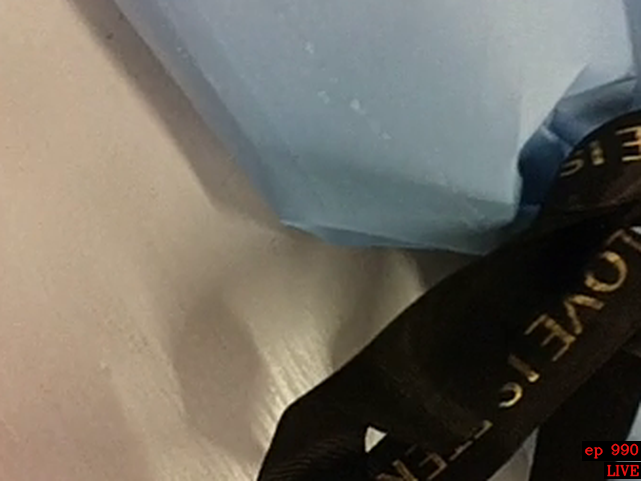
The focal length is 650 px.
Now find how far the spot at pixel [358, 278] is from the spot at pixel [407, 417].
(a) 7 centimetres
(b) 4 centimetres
a

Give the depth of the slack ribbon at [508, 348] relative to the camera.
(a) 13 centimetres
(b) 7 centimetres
a

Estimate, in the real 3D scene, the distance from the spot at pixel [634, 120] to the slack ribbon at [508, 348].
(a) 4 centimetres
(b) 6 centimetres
b

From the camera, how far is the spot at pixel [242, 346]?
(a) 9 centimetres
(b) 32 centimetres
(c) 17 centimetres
c

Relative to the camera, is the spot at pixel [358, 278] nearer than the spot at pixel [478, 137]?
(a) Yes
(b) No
b

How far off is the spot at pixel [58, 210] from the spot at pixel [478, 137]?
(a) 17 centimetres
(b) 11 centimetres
b

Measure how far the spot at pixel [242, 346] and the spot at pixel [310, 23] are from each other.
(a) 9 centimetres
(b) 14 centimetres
a

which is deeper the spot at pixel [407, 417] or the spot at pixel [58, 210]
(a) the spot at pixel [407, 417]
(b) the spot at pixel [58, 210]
b

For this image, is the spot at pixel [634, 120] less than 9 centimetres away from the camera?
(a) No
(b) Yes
a

